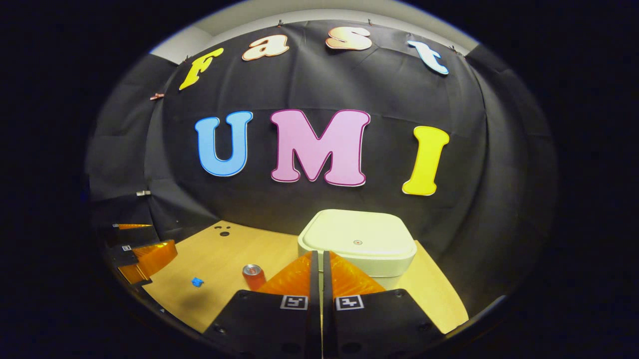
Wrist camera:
[request] the depth at the point at <207, 192>?
A. 48.1 inches B. 27.1 inches C. 15.3 inches
[reply] B
[request] the depth at the point at <287, 133>?
A. 35.2 inches B. 21.2 inches C. 58.5 inches
[reply] B
[request] the depth at the point at <393, 239>?
A. 5.0 inches B. 9.2 inches
[reply] B
[request] the depth at the point at <415, 161>?
A. 198.0 inches B. 19.9 inches C. 92.1 inches D. 42.8 inches
[reply] B
